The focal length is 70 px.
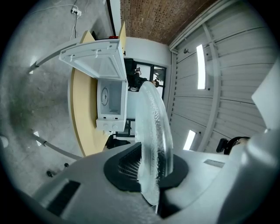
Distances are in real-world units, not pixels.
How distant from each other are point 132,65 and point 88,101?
8.637 ft

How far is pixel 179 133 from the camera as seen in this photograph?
7.562ft

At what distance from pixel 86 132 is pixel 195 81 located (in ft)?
8.896

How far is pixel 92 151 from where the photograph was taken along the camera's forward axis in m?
0.423

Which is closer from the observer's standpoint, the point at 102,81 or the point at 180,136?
the point at 102,81

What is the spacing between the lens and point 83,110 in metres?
0.342

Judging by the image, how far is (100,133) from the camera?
23.58 inches

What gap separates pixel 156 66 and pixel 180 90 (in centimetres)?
165.7

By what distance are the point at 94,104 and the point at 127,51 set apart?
3112mm

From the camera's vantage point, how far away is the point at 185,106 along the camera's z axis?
213.1cm

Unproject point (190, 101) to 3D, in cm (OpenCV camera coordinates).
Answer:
(164.0, -32.4, 192.5)

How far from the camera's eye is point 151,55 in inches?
96.42

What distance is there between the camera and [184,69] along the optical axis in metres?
2.103

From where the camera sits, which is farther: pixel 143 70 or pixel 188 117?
pixel 143 70

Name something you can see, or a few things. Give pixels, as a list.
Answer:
- plate (153,122)

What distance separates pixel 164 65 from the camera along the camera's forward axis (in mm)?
2774

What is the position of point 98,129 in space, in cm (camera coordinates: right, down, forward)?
(-36.9, 15.9, 50.2)

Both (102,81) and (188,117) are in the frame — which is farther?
(188,117)
